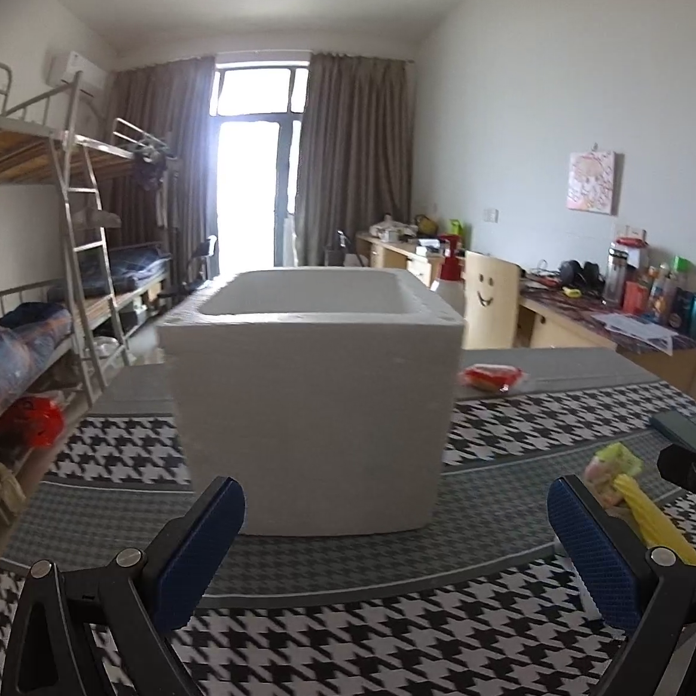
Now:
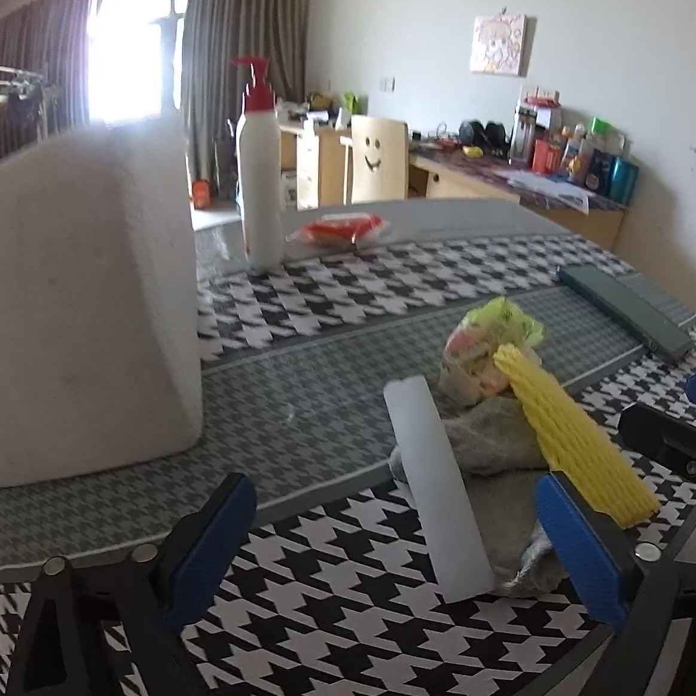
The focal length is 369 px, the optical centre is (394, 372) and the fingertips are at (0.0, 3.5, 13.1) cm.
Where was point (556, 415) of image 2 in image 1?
[653, 517]
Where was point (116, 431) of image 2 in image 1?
[380, 509]
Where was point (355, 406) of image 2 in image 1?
[527, 511]
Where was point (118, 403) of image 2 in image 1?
[395, 492]
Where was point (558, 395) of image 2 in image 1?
[652, 506]
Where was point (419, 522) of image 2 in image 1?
[570, 578]
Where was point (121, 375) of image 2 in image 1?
[410, 474]
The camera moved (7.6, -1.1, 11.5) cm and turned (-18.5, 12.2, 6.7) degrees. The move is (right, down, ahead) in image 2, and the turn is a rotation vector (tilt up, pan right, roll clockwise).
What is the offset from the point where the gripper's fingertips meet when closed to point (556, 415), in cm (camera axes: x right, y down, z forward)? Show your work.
In image 1: (653, 517)
Lens distortion: too large to triangulate
Depth by eye: about 16.2 cm
Right of the camera: about 7.6 cm
Down from the camera: about 2.1 cm
Offset = (right, down, depth) - fingertips = (7.6, 2.1, 16.2) - (0.0, 3.5, 13.1) = (7.6, -1.4, 3.1) cm
Would closing now pinch that exact spot? no
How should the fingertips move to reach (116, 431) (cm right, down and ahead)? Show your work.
In image 1: (380, 509)
Lens distortion: too large to triangulate
Depth by eye: about 13.8 cm
Right of the camera: about -13.3 cm
Down from the camera: about 2.8 cm
Offset = (right, down, depth) - fingertips = (-13.3, 2.8, 13.8) - (0.0, 3.5, 13.1) = (-13.3, -0.7, 0.7) cm
Would closing now pinch that exact spot? no
